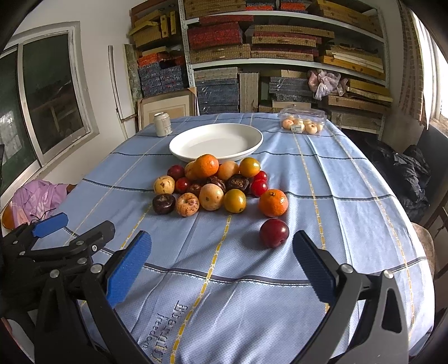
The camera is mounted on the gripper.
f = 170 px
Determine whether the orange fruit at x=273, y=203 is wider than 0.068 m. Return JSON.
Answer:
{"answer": false}
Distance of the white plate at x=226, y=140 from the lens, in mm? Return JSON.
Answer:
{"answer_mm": 509}
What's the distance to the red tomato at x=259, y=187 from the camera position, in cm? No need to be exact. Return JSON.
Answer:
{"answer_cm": 30}
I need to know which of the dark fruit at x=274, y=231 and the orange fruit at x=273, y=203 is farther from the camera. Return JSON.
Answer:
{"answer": "orange fruit"}
